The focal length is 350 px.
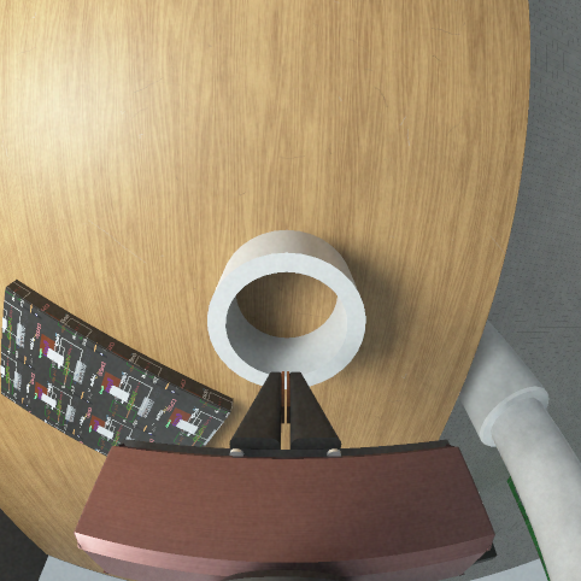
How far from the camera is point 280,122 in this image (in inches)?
8.07

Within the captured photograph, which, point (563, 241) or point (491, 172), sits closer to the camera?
point (491, 172)

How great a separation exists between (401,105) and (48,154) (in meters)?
0.256

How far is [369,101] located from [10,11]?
296mm

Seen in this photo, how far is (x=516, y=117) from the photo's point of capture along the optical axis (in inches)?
7.75

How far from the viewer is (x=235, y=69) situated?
0.189 m

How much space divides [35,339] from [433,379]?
1.209 feet

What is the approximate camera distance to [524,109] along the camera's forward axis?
19.3 centimetres

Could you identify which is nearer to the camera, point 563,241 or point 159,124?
point 159,124

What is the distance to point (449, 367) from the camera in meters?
0.290

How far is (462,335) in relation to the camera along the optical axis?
27.5 centimetres

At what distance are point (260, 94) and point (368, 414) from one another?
28.4 centimetres

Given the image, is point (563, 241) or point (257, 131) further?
point (563, 241)

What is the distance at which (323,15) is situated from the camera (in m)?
0.173

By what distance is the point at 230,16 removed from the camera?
0.565ft

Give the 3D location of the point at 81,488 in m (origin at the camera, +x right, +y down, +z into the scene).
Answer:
(-0.311, 0.297, 0.395)

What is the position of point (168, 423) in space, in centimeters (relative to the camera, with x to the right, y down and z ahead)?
(-11.4, 12.5, 29.5)
